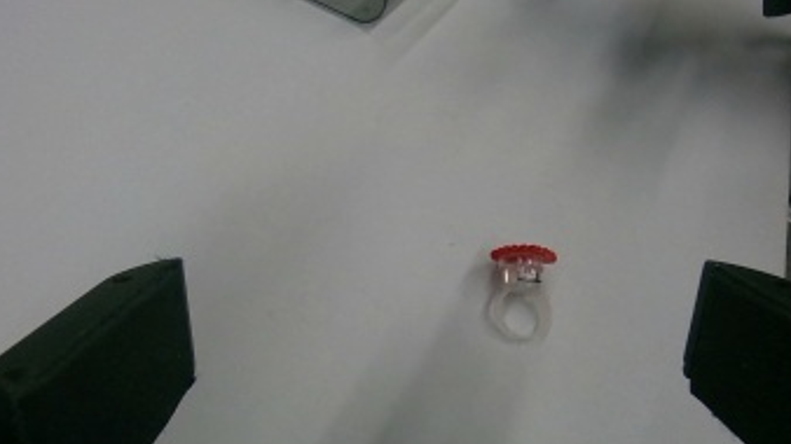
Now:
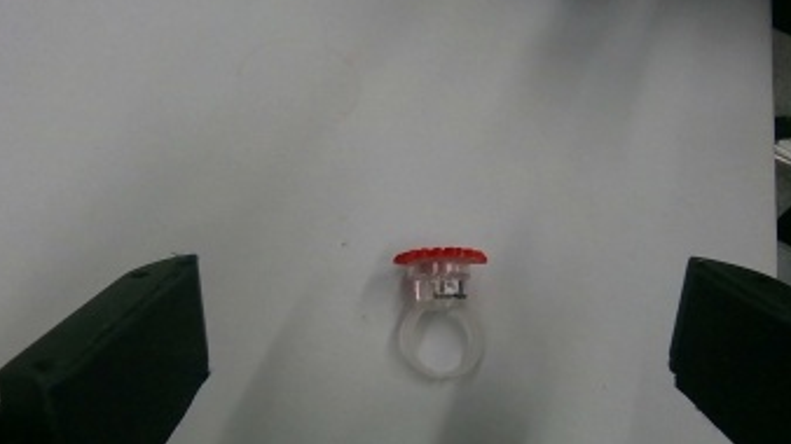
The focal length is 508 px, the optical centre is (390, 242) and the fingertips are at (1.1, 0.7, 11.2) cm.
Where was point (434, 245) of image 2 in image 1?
[521, 243]
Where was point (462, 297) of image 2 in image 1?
[538, 282]
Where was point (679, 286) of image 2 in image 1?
[696, 290]
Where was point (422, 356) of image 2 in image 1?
[507, 322]
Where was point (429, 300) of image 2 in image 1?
[514, 282]
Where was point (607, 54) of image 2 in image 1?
[647, 122]
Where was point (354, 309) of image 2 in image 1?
[457, 289]
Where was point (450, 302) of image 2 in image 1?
[529, 285]
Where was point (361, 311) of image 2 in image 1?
[462, 291]
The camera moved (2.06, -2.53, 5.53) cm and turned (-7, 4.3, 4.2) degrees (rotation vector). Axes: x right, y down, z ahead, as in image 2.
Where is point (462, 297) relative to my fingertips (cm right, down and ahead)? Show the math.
In image 1: (538, 282)
Lens distortion: small
With the camera's turn undone = (538, 282) rotated by (7, -4.3, -4.2) degrees = (498, 210)
Disparity in y = 210 - 297 = -87 px
Pixels from centre = 210 - 242 = -32 px
Depth = (focal length * move down - pixels from centre * move ahead) / disparity = (508 * (-2.53) - (-32) * 5.53) / (-87) = (-1285.24 - (-176.96)) / (-87) = -1108.28 / (-87) = 12.7 cm
Right of the camera = (x - centre x) * depth / focal length = (462 - 390) * 12.7 / 508 = 1.8 cm
Down from the camera = (y - centre y) * depth / focal length = (297 - 242) * 12.7 / 508 = 1.4 cm
From the fingertips = (right, down, depth) - fingertips = (1.8, 1.4, 12.7) - (1.1, 0.7, 11.2) = (0.7, 0.7, 1.5) cm
Between the fingers? maybe
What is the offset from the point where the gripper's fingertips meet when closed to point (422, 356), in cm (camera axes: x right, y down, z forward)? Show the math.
In image 1: (507, 322)
Lens distortion: small
With the camera's turn undone = (507, 322) rotated by (7, -4.3, -4.2) degrees = (470, 251)
Disparity in y = 251 - 356 = -105 px
Pixels from centre = 251 - 242 = 9 px
Depth = (focal length * move down - pixels from centre * move ahead) / disparity = (508 * (-2.53) - 9 * 5.53) / (-105) = (-1285.24 - 49.77) / (-105) = -1335.01 / (-105) = 12.7 cm
Right of the camera = (x - centre x) * depth / focal length = (422 - 390) * 12.7 / 508 = 0.8 cm
Down from the camera = (y - centre y) * depth / focal length = (356 - 242) * 12.7 / 508 = 2.9 cm
From the fingertips = (right, down, depth) - fingertips = (0.8, 2.9, 12.7) - (1.1, 0.7, 11.2) = (-0.3, 2.2, 1.5) cm
Between the fingers? no
